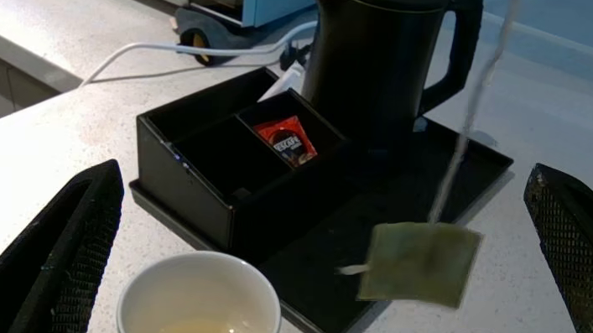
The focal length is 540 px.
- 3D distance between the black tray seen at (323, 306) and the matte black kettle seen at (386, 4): 263 millimetres
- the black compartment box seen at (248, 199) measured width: 167 millimetres
